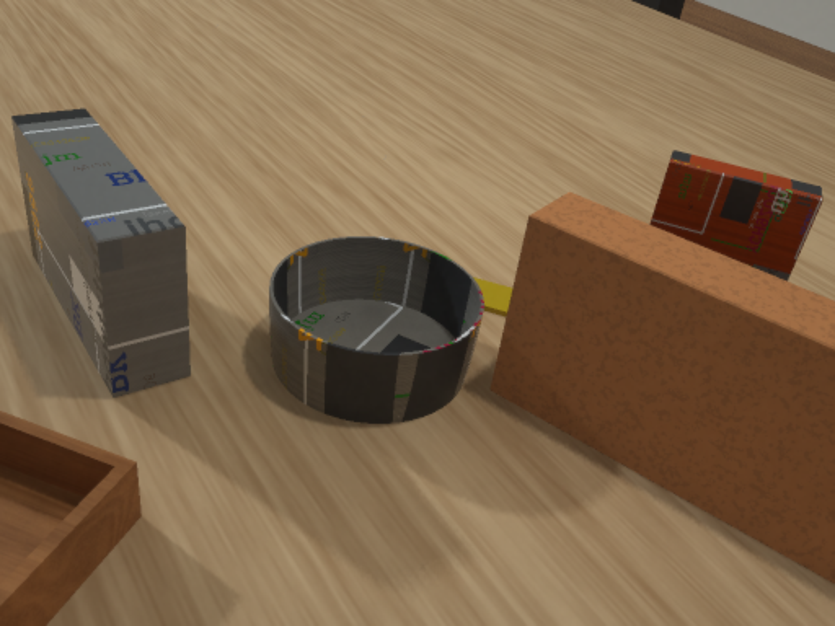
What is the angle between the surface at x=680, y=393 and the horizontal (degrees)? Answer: Roughly 90 degrees.
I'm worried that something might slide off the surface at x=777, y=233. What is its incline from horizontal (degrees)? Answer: Roughly 90 degrees.
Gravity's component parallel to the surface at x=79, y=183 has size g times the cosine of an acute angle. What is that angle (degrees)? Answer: Roughly 90 degrees.
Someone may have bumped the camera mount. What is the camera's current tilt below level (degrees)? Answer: Roughly 34 degrees.
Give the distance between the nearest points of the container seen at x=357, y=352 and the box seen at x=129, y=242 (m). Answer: Roughly 0.038 meters.
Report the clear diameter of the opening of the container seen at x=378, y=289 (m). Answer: Roughly 0.102 meters.
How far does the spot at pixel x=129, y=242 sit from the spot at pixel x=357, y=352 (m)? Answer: Roughly 0.107 meters.
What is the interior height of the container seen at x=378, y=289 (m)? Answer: Roughly 0.039 meters.
